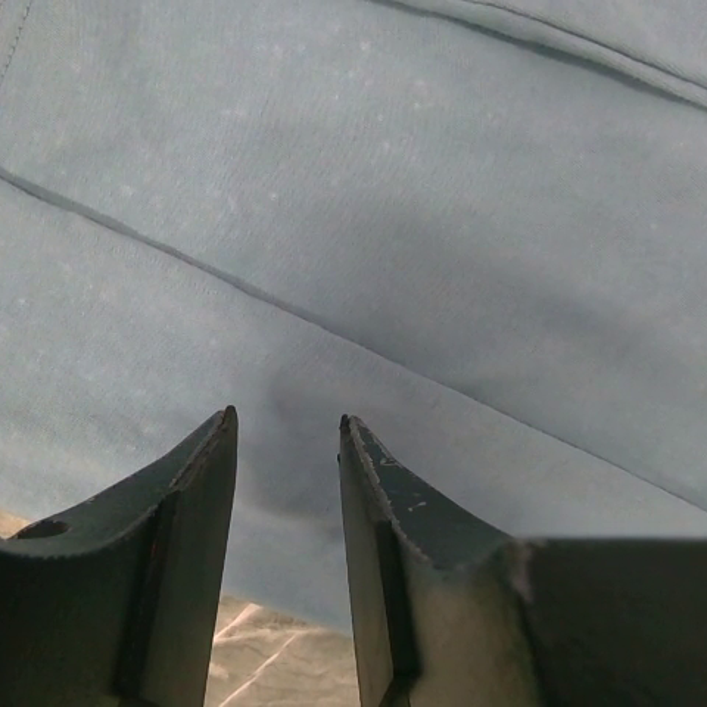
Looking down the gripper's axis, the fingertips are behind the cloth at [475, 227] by 0.060 m.
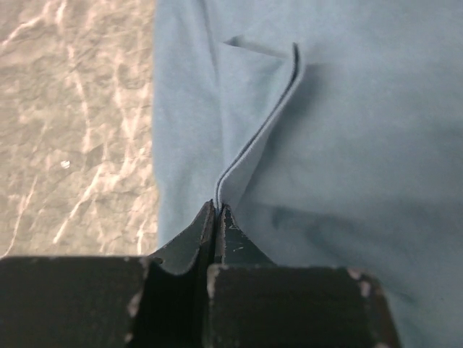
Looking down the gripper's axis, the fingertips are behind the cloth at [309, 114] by 0.045 m.
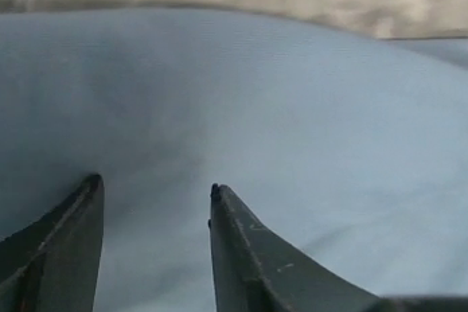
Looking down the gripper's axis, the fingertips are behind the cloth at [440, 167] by 0.065 m.
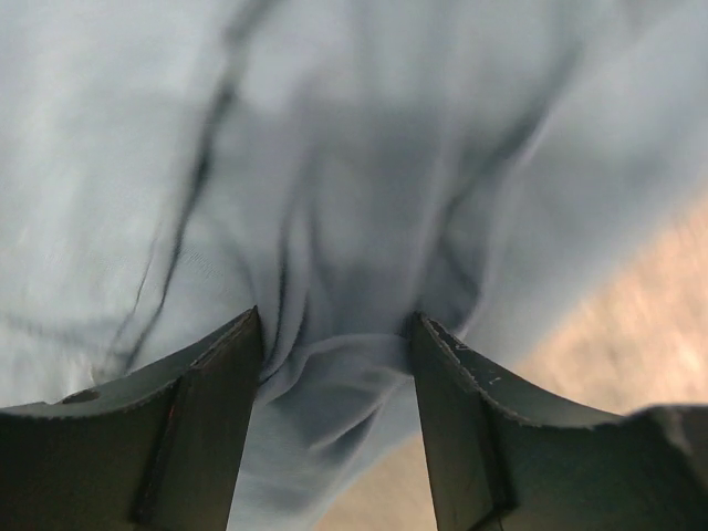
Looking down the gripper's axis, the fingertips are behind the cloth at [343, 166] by 0.033 m.
